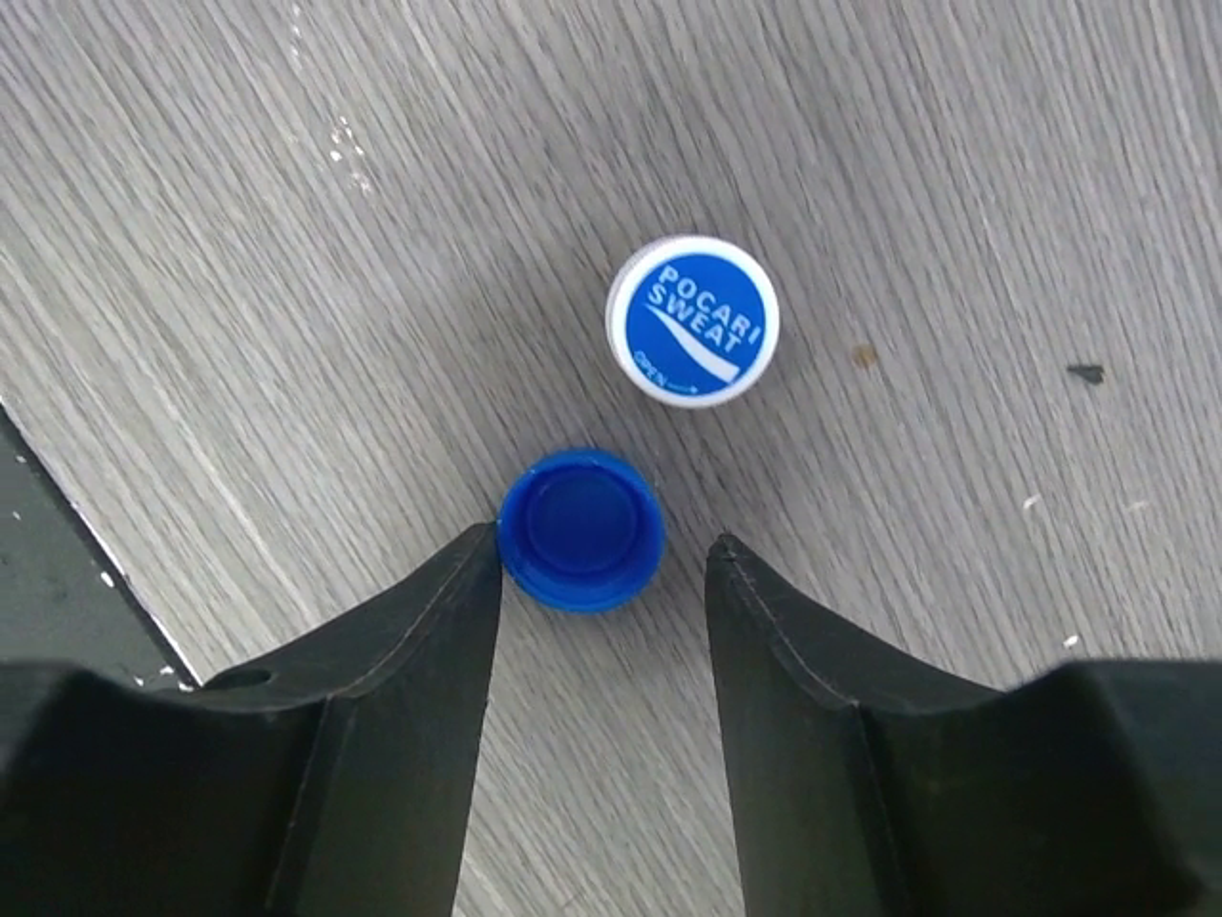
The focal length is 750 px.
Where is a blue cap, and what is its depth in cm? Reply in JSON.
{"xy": [579, 526], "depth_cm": 14.3}
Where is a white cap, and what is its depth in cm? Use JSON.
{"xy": [694, 316], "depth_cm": 12.8}
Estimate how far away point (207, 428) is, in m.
0.145
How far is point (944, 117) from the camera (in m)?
0.135
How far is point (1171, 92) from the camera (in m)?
0.135
